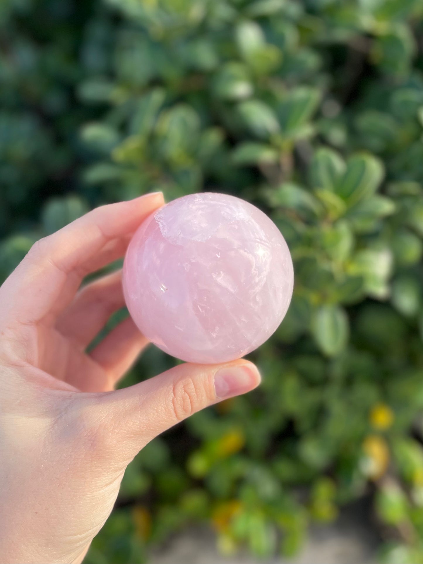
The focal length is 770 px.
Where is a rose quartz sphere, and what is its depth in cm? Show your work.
Pixel: (207, 277)
Edges: (133, 318), (282, 237)
Size in the image = √((282 - 133)² + (318 - 237)²) = 170 px
Actual size ≈ 6.2 cm
Depth = focal length · actual size / size in the image = 770 · 6.2 / 170 = 28.1 cm
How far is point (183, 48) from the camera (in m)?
0.388
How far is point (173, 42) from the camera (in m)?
0.398
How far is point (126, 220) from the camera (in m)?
0.318
